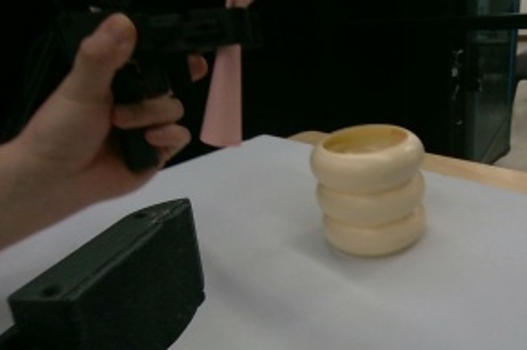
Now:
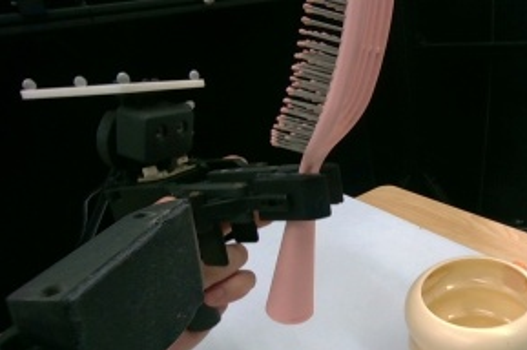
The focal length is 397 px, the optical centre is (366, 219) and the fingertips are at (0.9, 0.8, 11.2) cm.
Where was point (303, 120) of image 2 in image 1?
out of view
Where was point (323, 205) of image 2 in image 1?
[246, 34]
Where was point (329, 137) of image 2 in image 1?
out of view
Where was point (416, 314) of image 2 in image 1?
[320, 158]
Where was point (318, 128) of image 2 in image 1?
out of view
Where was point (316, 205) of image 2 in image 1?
[240, 32]
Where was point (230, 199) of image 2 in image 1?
[169, 23]
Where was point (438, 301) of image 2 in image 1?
[339, 149]
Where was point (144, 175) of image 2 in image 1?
[91, 11]
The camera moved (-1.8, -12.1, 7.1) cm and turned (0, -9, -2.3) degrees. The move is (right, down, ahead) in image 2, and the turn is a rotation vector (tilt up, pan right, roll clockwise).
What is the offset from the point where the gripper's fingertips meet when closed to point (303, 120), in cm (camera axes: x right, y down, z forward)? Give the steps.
Same point in image 1: out of view, so can't triangulate
Estimated depth ~ 20.1 cm
Right of the camera = (x - centre x) * depth / focal length = (303 - 366) * 20.1 / 397 = -3.2 cm
Down from the camera = (y - centre y) * depth / focal length = (120 - 219) * 20.1 / 397 = -5.0 cm
Offset = (right, down, depth) - fingertips = (-3.2, -5.0, 20.1) - (0.9, 0.8, 11.2) = (-4.1, -5.8, 8.9) cm
Between the fingers? no
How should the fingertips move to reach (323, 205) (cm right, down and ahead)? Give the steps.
Same point in image 1: (246, 34)
Lens distortion: small
Corrected for the turn = (246, 34) rotated by (0, 9, 2.3) degrees = (319, 37)
Shift in y = 37 - 205 = -168 px
Pixels from centre = 37 - 219 = -182 px
Depth = (focal length * move down - pixels from centre * move ahead) / shift = (397 * (-12.1) - (-182) * 7.1) / (-168) = (-4803.7 - (-1292.2)) / (-168) = -3511.5 / (-168) = 20.9 cm
Right of the camera = (x - centre x) * depth / focal length = (323 - 366) * 20.9 / 397 = -2.3 cm
Down from the camera = (y - centre y) * depth / focal length = (205 - 219) * 20.9 / 397 = -0.7 cm
Offset = (right, down, depth) - fingertips = (-2.3, -0.7, 20.9) - (0.9, 0.8, 11.2) = (-3.2, -1.5, 9.7) cm
Between the fingers? no
